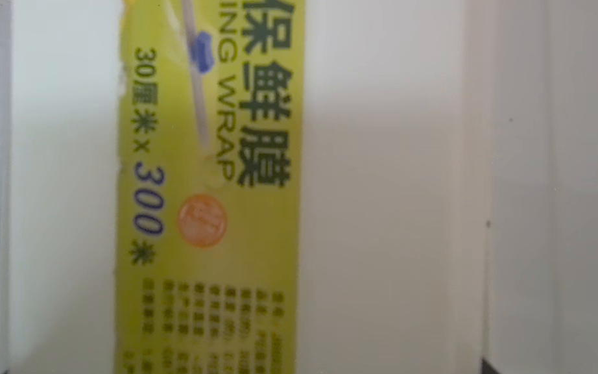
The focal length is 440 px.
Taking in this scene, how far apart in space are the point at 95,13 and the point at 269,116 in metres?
0.032

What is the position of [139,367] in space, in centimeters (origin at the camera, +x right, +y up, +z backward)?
(-2.7, -2.7, -7.3)

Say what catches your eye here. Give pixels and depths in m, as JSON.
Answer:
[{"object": "labelled dispenser", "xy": [393, 78], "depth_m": 0.065}]

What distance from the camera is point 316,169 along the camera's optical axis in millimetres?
68

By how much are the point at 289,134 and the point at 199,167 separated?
0.050ft

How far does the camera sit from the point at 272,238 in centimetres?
7.0

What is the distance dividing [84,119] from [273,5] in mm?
35

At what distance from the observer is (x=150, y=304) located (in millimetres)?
72

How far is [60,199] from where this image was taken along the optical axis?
0.227 ft

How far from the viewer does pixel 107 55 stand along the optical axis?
6.5 cm

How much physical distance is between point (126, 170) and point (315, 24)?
0.037 meters

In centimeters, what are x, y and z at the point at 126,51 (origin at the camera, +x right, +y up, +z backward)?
(-2.8, 2.0, -6.5)

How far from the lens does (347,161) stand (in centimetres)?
6.8

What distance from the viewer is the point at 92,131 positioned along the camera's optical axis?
67 millimetres

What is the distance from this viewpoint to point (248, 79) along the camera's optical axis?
0.065 m
